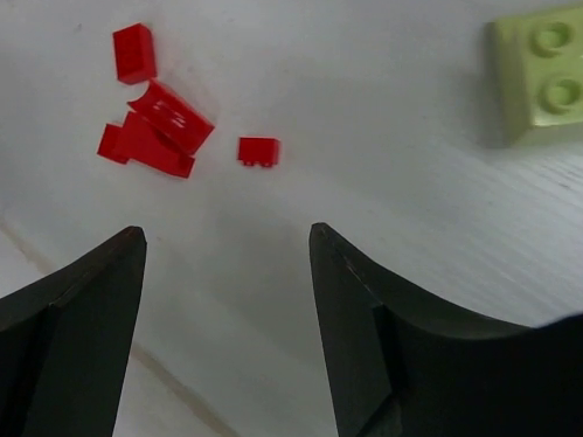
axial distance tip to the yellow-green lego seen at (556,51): 2.1 centimeters
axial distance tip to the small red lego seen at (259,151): 4.6 centimeters
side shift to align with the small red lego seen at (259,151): right by 1.2 centimeters
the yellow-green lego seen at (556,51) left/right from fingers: right by 8.8 centimeters
